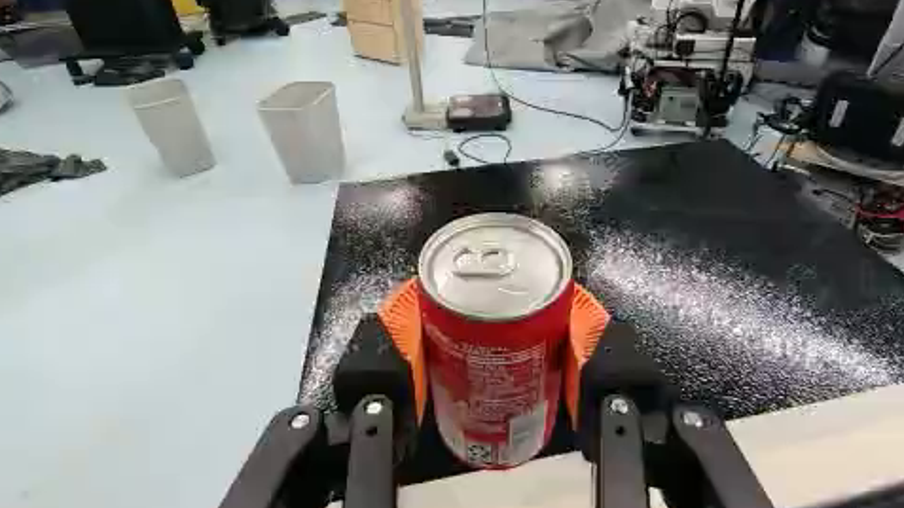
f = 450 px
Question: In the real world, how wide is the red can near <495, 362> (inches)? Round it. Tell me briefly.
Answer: About 2 inches.

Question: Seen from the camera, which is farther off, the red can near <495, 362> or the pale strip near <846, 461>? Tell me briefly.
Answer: The more distant is the pale strip.

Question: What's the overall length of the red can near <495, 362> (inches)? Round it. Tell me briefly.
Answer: Estimated 4 inches.

